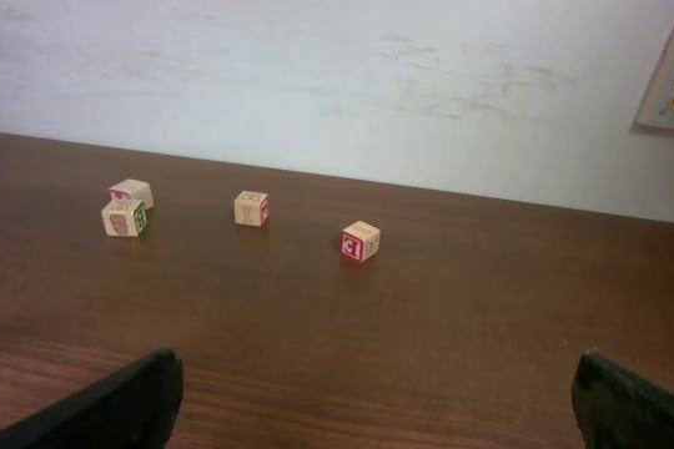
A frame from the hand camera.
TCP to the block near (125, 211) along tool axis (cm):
31.0
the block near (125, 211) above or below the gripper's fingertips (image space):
above
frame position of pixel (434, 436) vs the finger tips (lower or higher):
lower
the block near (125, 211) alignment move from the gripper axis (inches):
10.3 left, 3.6 down
